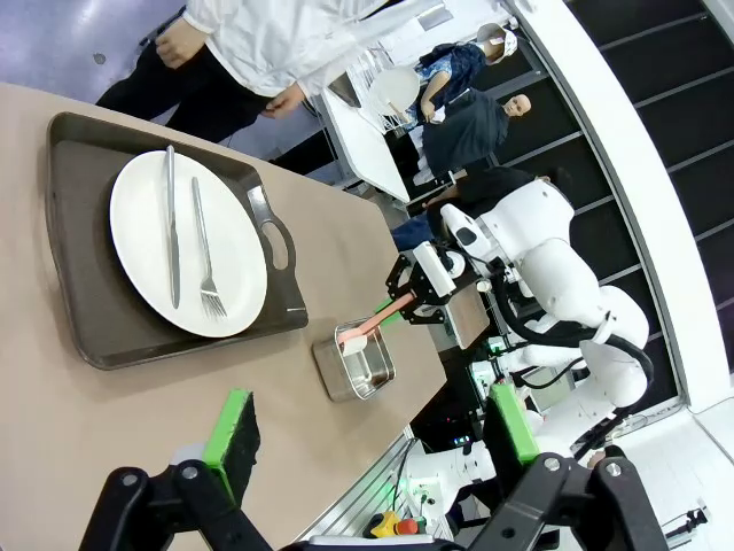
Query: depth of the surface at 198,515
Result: About 0.09 m.
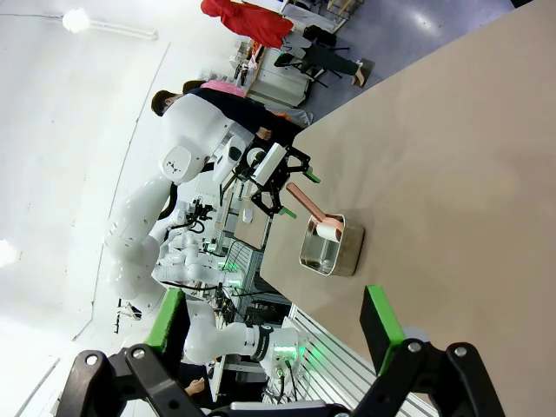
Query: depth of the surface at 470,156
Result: About 0.40 m.
